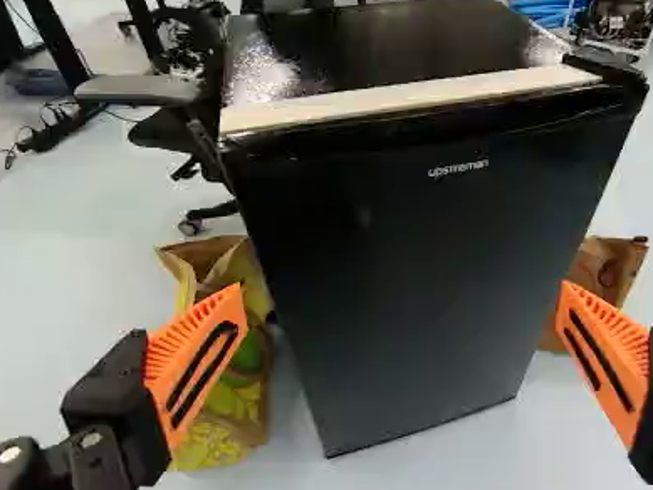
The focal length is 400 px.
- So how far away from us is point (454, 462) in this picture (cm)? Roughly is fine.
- about 89 centimetres
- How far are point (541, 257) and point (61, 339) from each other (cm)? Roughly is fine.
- about 128 centimetres
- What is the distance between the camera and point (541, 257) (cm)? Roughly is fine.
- about 56 centimetres
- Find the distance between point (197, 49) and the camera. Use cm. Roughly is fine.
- about 226 centimetres
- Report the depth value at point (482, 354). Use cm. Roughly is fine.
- about 74 centimetres
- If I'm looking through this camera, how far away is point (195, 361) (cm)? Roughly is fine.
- about 16 centimetres
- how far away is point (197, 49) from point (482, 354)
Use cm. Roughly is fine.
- about 223 centimetres
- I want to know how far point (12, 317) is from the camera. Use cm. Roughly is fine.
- about 135 centimetres
